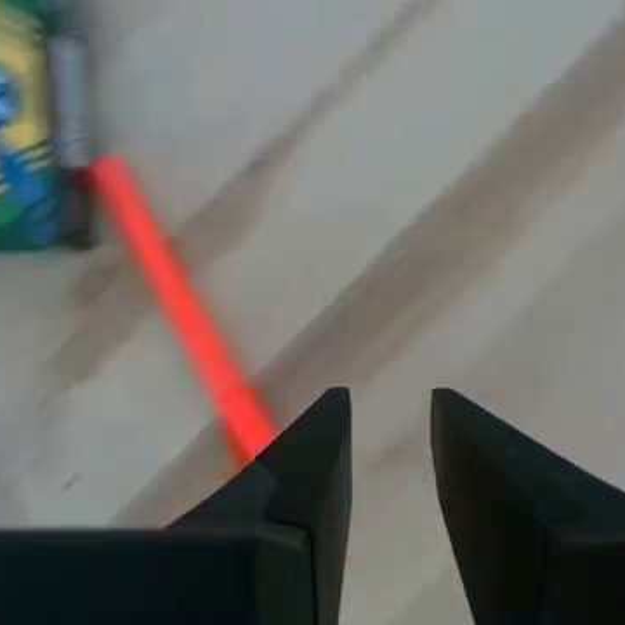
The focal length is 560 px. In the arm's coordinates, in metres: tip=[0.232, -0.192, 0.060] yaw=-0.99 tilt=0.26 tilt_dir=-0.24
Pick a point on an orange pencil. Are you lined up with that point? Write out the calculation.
Orange pencil: pixel (243, 415)
Where the gripper would land: (334, 341)
Gap right in the picture ≈ -0.029 m
Gap up in the picture ≈ -0.023 m
Picture right, in the arm's axes = (cos(yaw), sin(yaw)) = (cos(-0.99), sin(-0.99)) = (0.549, -0.836)
Picture up, in the arm's axes = (-sin(yaw), cos(yaw)) = (0.836, 0.549)
Move = gap right × picture right + gap up × picture up = -0.029 × (0.549, -0.836) + (-0.023) × (0.836, 0.549) = (-0.035, 0.012) m
Target = tip + move = (0.232, -0.192) + (-0.035, 0.012) = (0.197, -0.180) m
Length of the move = √((-0.035)² + 0.012²) = 0.037 m
Lined up (within 0.02 m)? 0.037 ≥ 0.02, so no
